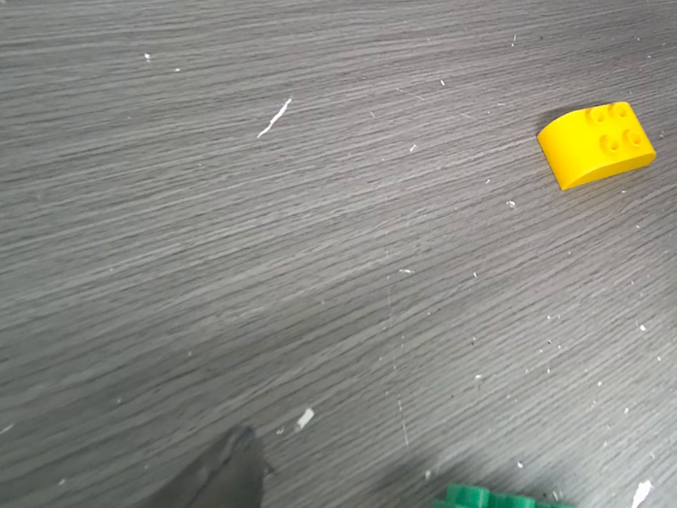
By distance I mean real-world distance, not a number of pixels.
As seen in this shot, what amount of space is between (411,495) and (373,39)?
0.194 m

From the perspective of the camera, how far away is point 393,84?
0.234m

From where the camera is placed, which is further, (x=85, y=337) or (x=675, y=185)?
(x=675, y=185)

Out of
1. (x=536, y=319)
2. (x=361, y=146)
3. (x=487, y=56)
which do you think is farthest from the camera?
(x=487, y=56)

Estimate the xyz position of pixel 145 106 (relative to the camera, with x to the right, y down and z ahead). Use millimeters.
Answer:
(-74, -58, 220)

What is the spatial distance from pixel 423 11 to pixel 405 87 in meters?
0.054

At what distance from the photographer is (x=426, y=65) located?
9.46 inches

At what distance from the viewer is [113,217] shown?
0.667ft

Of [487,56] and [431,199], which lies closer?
[431,199]

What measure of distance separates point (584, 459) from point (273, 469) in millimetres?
115

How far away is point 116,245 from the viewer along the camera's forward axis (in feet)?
0.655

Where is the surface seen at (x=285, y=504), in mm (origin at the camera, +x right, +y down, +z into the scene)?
(-13, 73, 175)

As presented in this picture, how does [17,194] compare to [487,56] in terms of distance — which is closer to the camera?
[17,194]

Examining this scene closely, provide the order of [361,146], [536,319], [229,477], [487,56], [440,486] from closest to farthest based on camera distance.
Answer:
[229,477], [440,486], [536,319], [361,146], [487,56]

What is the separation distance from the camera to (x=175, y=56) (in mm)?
229

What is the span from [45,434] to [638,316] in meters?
0.222

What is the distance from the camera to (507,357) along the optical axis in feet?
0.631

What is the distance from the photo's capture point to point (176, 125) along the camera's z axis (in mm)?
218

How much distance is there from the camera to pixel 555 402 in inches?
7.38

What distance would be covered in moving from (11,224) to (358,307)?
11.8 cm

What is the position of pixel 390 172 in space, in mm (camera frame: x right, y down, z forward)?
(25, -35, 218)

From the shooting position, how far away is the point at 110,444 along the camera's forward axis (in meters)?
0.179

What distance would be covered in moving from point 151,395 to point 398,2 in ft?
0.671
